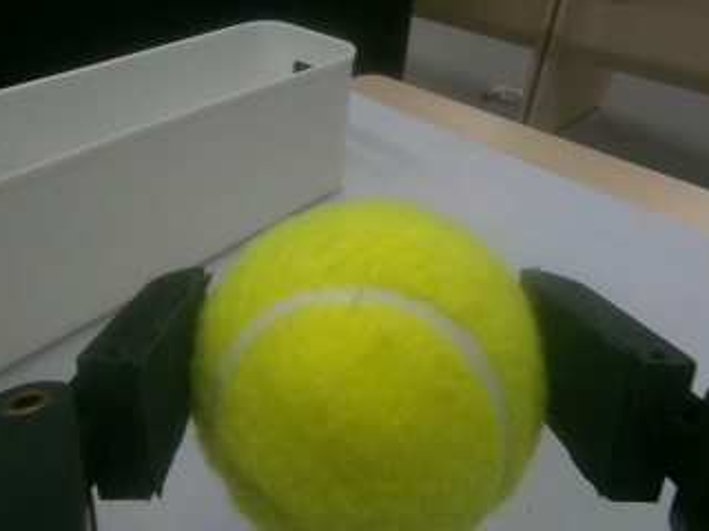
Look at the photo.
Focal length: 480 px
### Quick sanity check: the bin at x=105, y=189 more than 5 inches out from the camera? Reply YES or NO.
YES

### Which is at less depth: the spot at x=280, y=71 or the spot at x=397, y=459?
The spot at x=397, y=459 is closer to the camera.

### How big is the depth gap between the spot at x=413, y=47 and the spot at x=535, y=151?
Looks like 84.0 inches.

### What's the range from the camera to the ball at x=371, y=366?
2.3 inches from the camera.

### Ranking the spot at x=419, y=51 and the spot at x=191, y=171 by distance from the camera, which comes out farther?
That would be the spot at x=419, y=51.

